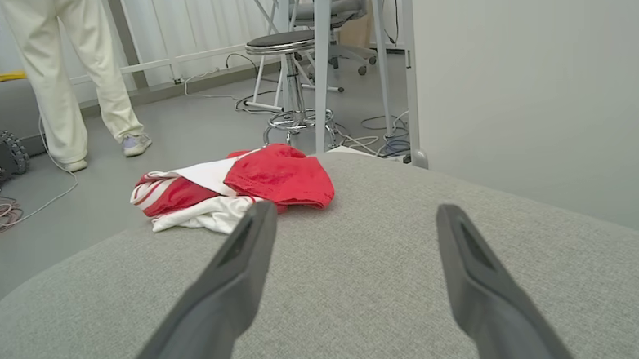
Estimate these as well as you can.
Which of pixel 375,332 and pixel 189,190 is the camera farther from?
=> pixel 189,190
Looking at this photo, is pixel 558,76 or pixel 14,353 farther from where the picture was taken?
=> pixel 558,76
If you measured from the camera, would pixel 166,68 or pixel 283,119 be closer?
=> pixel 283,119
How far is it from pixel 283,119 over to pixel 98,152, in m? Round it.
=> roughly 1.06 m
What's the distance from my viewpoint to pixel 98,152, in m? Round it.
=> roughly 2.14 m
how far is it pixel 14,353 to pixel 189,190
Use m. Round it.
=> roughly 0.22 m
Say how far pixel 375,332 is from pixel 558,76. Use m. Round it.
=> roughly 0.49 m
